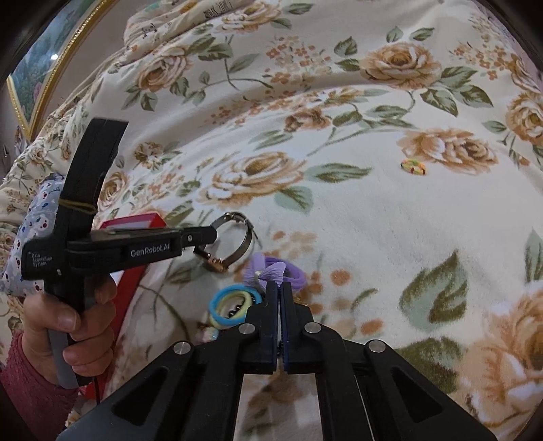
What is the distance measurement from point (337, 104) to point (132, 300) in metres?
0.462

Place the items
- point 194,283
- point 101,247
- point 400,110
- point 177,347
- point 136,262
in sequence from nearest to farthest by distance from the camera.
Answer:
point 177,347 → point 101,247 → point 136,262 → point 194,283 → point 400,110

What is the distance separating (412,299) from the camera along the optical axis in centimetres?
11.4

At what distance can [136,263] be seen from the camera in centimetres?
10.5

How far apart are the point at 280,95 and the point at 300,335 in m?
0.475

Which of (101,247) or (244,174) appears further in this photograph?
(244,174)

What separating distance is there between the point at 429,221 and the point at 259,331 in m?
0.159

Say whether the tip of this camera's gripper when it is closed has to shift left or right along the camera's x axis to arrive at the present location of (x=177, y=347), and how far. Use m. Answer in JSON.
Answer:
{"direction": "left", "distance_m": 0.037}

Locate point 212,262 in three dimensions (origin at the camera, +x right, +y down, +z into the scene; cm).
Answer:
(-6.0, 2.9, 19.2)

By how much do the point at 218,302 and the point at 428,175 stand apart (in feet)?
0.791

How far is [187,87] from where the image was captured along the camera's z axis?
39.6 cm

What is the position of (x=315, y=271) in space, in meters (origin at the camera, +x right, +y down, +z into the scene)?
(0.031, 0.030, 0.158)

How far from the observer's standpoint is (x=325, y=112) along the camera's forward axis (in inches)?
13.01

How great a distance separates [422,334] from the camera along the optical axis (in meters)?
0.096

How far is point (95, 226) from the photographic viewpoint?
47.6cm

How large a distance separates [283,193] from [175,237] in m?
0.130

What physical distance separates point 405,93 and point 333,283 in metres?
0.416

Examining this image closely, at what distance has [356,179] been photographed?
0.205 metres

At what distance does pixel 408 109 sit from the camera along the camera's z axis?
0.878ft

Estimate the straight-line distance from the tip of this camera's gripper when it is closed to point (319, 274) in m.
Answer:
0.042

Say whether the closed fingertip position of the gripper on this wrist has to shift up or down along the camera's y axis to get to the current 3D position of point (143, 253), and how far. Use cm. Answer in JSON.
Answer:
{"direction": "up", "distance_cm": 2.4}

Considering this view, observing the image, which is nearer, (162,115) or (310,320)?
(310,320)

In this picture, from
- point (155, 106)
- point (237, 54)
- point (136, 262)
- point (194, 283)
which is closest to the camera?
point (136, 262)

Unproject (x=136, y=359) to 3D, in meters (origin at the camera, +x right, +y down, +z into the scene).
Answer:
(-0.143, 0.130, 0.150)

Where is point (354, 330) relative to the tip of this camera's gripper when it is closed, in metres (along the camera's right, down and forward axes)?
(0.050, 0.027, -0.011)

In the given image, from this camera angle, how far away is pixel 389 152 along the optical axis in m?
0.215

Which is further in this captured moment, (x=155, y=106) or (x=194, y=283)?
(x=155, y=106)
